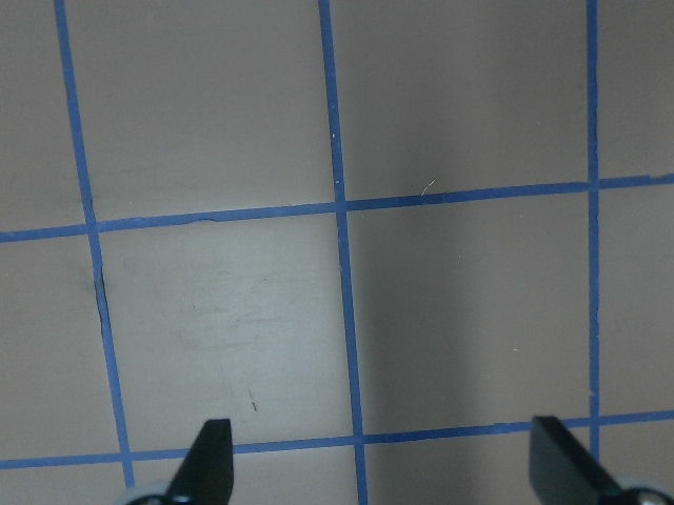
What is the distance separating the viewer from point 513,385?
49.0 centimetres

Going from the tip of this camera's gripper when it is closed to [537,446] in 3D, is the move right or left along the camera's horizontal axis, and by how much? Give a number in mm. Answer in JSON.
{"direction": "right", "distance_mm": 44}

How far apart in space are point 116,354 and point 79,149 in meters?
0.202

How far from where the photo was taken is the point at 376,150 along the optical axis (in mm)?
459

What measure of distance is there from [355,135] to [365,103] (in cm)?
3.0

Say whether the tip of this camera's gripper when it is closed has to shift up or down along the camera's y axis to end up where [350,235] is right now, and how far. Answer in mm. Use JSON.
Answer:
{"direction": "up", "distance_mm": 74}

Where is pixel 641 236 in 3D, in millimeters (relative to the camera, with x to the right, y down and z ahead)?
(290, -15, 469)

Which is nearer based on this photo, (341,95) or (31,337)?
(341,95)

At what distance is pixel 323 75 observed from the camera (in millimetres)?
450

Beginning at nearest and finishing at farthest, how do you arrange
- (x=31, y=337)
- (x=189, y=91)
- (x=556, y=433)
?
(x=556, y=433), (x=189, y=91), (x=31, y=337)

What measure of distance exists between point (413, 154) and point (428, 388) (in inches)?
9.18

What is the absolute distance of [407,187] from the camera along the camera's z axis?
18.24 inches

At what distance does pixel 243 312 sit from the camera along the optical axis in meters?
0.481

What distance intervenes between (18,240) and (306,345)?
0.298 metres

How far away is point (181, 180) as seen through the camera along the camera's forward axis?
1.519 ft

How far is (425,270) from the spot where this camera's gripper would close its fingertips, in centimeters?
32.4

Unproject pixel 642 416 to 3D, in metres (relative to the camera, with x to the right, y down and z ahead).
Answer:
(0.307, 0.168, 0.494)

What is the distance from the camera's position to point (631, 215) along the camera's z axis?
0.466 m

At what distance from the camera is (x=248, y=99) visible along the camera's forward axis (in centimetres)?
45.3

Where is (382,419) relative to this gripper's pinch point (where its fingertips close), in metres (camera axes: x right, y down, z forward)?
(0.030, 0.112, 0.335)

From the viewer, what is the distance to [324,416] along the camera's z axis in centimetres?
49.5

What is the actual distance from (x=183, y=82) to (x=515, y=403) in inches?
17.68

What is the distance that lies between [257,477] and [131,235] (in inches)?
10.93

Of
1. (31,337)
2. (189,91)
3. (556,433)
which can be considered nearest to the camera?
(556,433)

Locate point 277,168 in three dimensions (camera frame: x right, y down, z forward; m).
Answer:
(-0.061, -0.078, 0.461)

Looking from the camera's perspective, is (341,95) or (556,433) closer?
(556,433)
